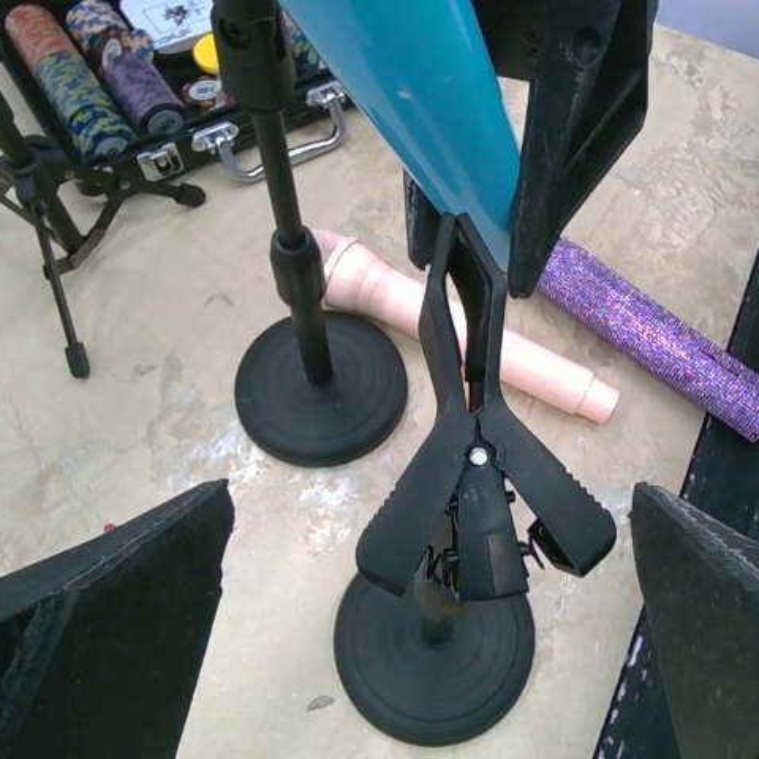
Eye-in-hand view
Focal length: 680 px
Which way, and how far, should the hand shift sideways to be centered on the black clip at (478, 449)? 0.010 meters right
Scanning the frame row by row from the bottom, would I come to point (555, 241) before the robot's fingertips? no
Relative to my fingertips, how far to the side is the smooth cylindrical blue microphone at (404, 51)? 0.005 meters left
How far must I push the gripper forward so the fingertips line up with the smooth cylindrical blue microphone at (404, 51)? 0.062 meters
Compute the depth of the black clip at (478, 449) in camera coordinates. 0.135 meters
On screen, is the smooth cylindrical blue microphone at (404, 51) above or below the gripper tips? above
